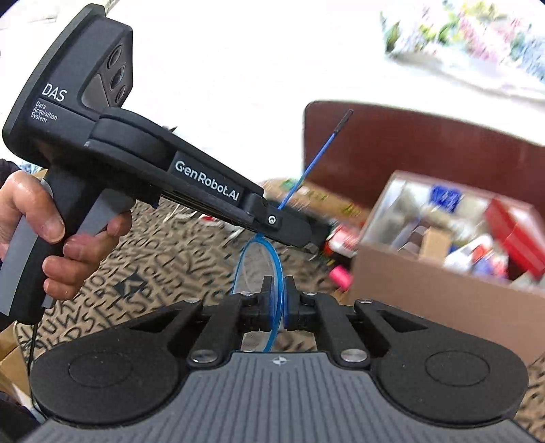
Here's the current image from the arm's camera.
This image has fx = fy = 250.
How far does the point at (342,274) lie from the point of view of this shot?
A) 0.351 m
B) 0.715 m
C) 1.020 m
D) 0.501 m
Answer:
A)
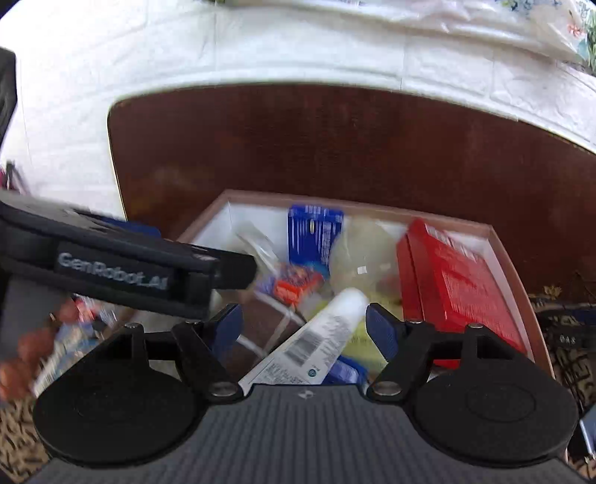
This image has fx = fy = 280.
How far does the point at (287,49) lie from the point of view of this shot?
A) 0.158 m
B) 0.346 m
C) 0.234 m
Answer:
C)
